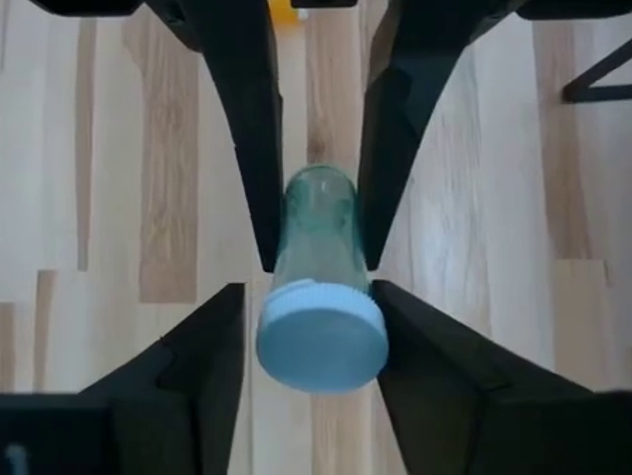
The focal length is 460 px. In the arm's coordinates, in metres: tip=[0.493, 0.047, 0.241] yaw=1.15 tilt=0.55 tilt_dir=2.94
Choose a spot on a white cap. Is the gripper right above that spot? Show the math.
White cap: at (321, 329)
Spot straight below the gripper: (306, 301)
Gap right in the picture ≈ 0.004 m
Gap up in the picture ≈ -0.005 m
Picture right, in the arm's axes = (cos(yaw), sin(yaw)) = (cos(1.15), sin(1.15)) = (0.408, 0.913)
Picture up, in the arm's axes = (-sin(yaw), cos(yaw)) = (-0.913, 0.408)
Move = gap right * picture right + gap up * picture up = 0.004 * (0.408, 0.913) + (-0.005) * (-0.913, 0.408) = (0.006, 0.002) m
Target = tip + move = (0.493, 0.047) + (0.006, 0.002) = (0.499, 0.049) m
Length of the move = sqrt(0.006^2 + 0.002^2) = 0.006 m
Lined up (within 0.02 m)? 0.006 < 0.02, so yes
